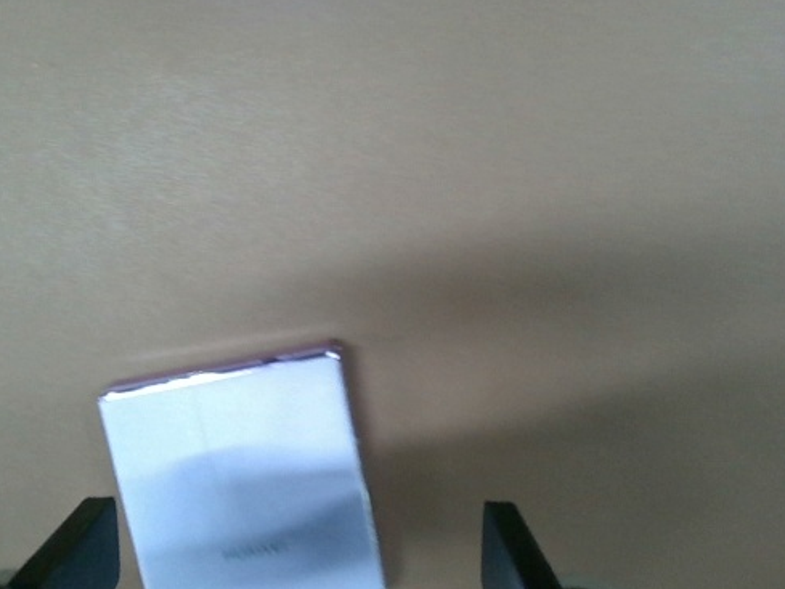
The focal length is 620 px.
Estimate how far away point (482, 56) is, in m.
0.187
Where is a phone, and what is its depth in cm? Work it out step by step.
Pixel: (238, 461)
Opposite edges: (127, 520), (361, 475)
Size in pixels = sqrt((361 - 127)**2 + (520 - 475)**2) = 238 px
True size ~ 7.3 cm
Depth = focal length * true size / size in pixels = 620 * 7.3 / 238 = 19.0 cm
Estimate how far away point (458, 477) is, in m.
0.201
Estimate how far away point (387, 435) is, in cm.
20.1
